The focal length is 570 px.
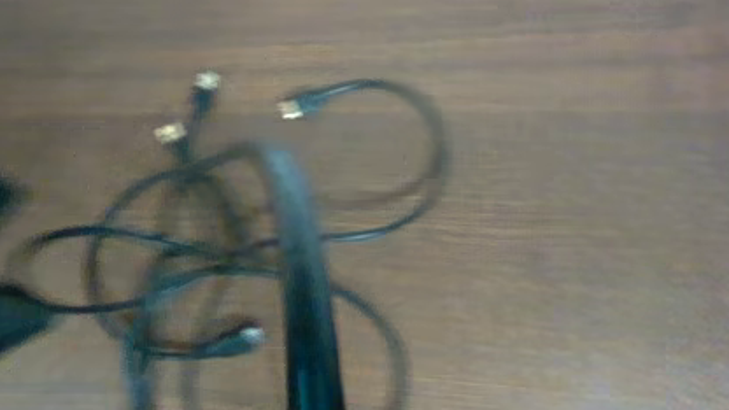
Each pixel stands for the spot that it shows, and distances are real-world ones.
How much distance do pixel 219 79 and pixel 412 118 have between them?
168 mm

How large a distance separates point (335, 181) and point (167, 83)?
0.18 metres

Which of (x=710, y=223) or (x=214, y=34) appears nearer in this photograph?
(x=710, y=223)

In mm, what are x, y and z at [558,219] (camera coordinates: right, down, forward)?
(141, 11, 426)

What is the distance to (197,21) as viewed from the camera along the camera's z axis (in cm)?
50.3

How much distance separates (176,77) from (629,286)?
0.40 meters

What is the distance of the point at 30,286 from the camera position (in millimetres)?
454

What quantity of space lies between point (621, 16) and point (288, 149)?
28.0cm

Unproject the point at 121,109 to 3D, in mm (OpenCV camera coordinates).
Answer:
(-213, -83, 488)

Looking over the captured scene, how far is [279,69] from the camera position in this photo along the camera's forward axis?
482mm

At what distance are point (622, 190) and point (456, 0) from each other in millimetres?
200

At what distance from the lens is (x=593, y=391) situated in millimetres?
392

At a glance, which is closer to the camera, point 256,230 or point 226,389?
point 226,389

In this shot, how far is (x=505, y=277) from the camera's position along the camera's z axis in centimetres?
41.9

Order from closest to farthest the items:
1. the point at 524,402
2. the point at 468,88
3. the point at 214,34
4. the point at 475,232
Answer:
the point at 524,402 < the point at 475,232 < the point at 468,88 < the point at 214,34

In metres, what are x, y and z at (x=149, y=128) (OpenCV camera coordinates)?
(-0.185, -0.065, 0.481)

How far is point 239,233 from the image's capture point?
448 millimetres

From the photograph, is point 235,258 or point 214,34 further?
point 214,34

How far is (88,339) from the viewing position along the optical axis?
43.7 cm

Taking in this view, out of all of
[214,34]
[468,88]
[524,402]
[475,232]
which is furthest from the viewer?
[214,34]

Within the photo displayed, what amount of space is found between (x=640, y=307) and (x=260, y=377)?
276 millimetres

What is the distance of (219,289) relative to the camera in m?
0.44

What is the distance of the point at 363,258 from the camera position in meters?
0.43
